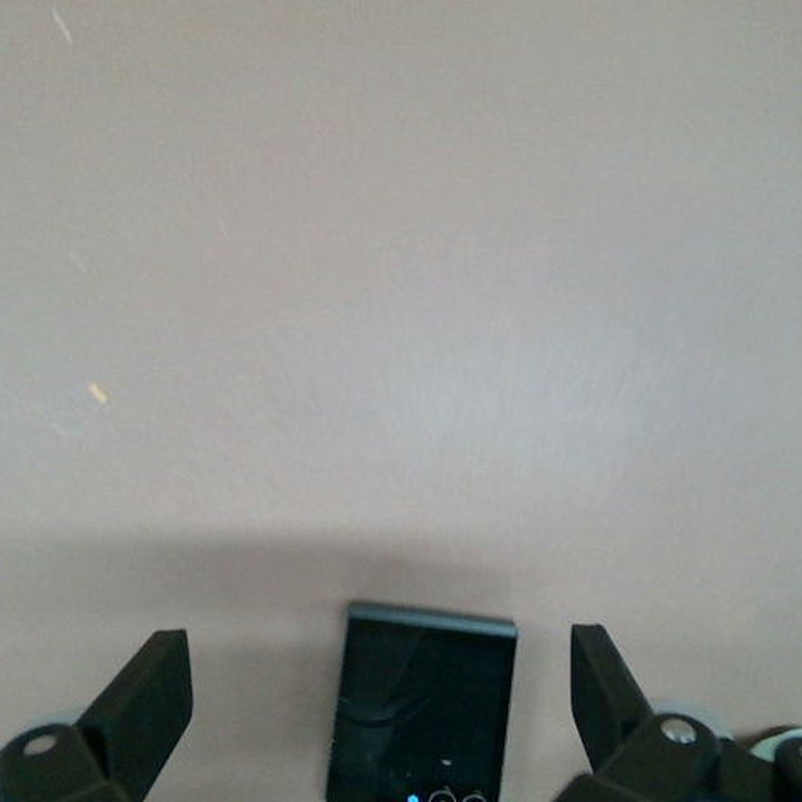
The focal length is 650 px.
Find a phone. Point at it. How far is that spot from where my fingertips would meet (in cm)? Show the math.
Where the fingertips would meet: at (380, 639), depth ≈ 16.4 cm
Phone: at (425, 702), depth ≈ 27.0 cm
Ahead = object depth - fingertip depth = 27.0 - 16.4 = 10.6 cm
Right of the fingertips ≈ 1.2 cm
Down from the fingertips ≈ 6.6 cm
Distance = √(ahead² + right² + down²) = √(10.6² + 1.2² + 6.6²) = 12.5 cm
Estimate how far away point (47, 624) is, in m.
0.275
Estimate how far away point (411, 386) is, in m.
0.286
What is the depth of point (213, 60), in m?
0.300
